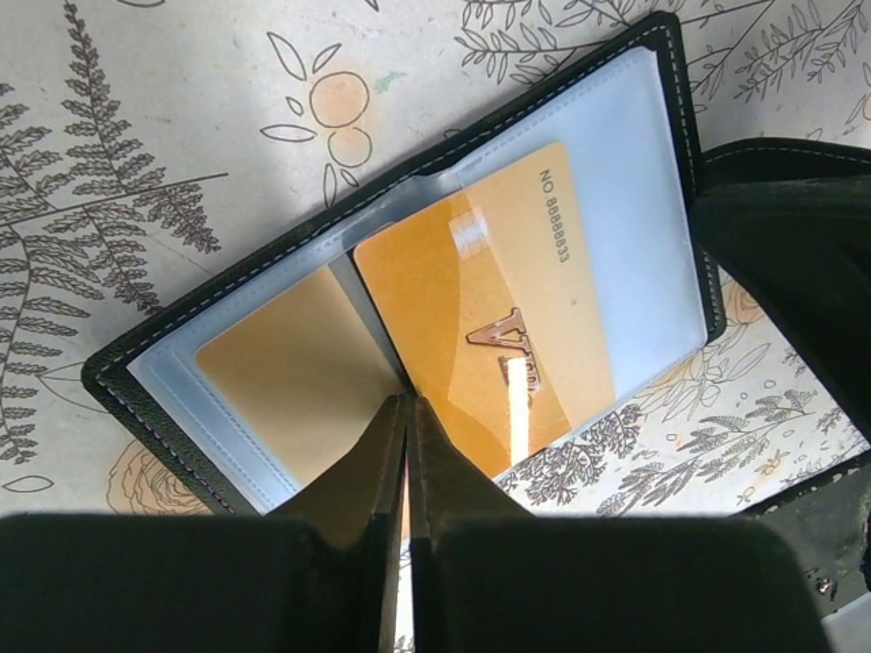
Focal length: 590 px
direction to move the card holder at pixel (607, 109) to reach the yellow-orange VIP credit card at pixel (475, 271), left or right: left
The card holder at pixel (607, 109) is the target; the vertical direction the yellow-orange VIP credit card at pixel (475, 271) needs to travel in the image is up.
